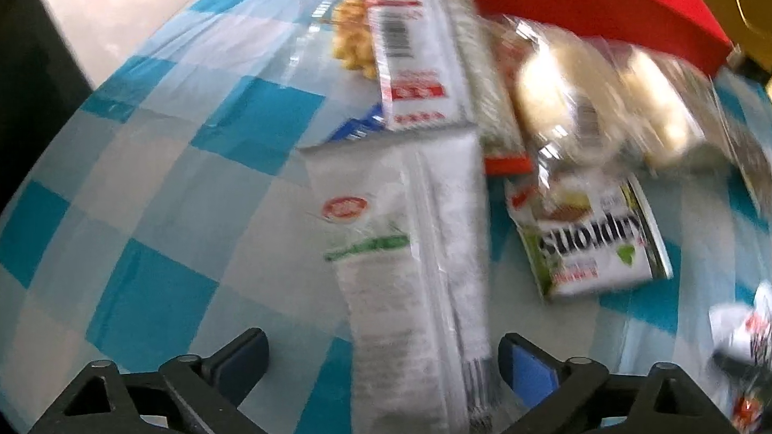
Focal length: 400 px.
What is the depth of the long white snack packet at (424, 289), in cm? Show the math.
Real size: about 4.8 cm
Edges: (347, 303), (487, 278)
Size in the image = sqrt((487 - 347)^2 + (303 - 278)^2) = 142 px
Depth = focal length * real size / size in the image = 400 * 4.8 / 142 = 13.5 cm
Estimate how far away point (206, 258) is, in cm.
16.3
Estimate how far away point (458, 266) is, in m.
0.131
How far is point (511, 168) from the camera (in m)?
0.162
